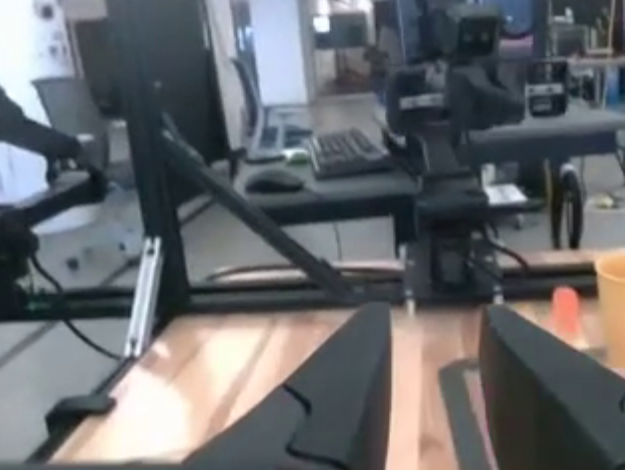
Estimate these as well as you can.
Q1. Check whether the distance from the camera to the spot at 190,43 is below 500 centimetres. True or false?
A1. True.

Q2. Find the depth of the spot at 238,327.
A2. 80.9 centimetres.

Q3. If you stretched a string from the spot at 158,287 straight to the spot at 238,327, how long would it be?
A3. 11.4 centimetres.

Q4. At what distance from the camera does the spot at 176,287 appear?
A4. 86.6 centimetres.

Q5. How far from the camera would you say the spot at 586,139 is?
A5. 115.4 centimetres.

